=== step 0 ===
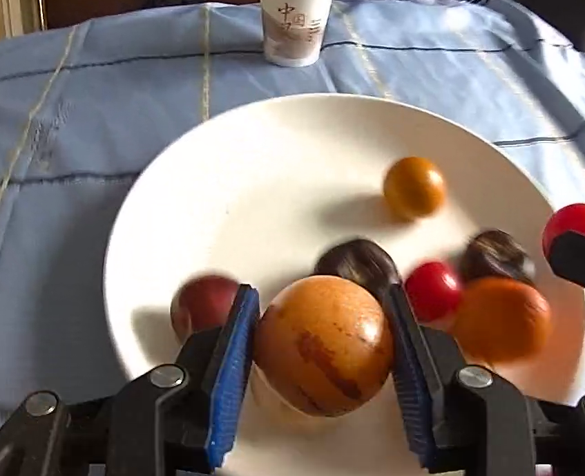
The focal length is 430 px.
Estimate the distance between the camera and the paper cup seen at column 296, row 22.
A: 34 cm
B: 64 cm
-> A
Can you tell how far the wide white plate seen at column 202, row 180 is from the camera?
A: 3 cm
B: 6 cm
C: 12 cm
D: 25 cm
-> D
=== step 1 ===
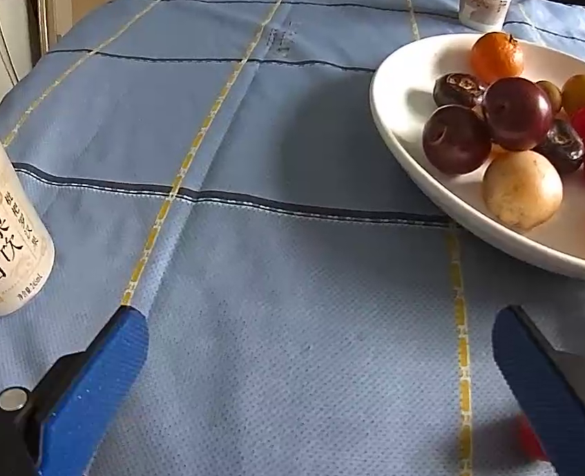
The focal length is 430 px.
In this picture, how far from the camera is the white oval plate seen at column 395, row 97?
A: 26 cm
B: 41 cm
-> A
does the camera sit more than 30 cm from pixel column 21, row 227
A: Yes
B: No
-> B
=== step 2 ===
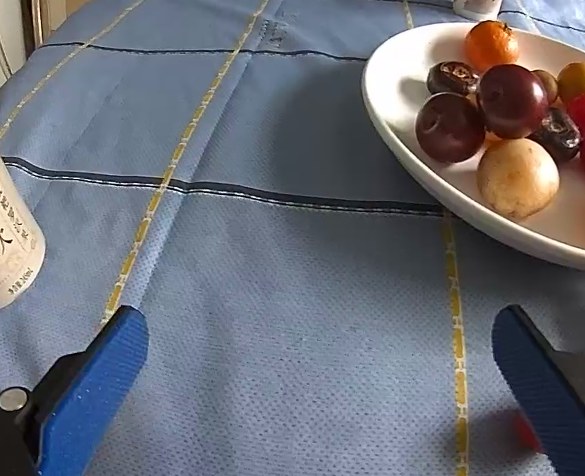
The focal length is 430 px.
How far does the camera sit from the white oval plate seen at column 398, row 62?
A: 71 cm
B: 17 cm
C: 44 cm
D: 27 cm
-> D
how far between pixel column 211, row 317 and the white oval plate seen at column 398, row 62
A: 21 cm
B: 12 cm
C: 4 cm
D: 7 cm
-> A
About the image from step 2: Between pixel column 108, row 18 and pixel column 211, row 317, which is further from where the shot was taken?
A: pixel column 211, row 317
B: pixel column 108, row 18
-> B
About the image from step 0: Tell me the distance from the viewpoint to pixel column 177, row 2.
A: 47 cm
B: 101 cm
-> B
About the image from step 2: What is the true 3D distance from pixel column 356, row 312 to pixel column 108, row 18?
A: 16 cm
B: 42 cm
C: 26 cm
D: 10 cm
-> B
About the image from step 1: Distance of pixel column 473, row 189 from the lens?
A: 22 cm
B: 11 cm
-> A
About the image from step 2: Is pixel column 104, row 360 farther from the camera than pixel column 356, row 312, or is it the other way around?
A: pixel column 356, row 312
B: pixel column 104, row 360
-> A
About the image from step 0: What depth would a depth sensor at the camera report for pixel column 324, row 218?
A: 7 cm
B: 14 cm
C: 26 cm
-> C
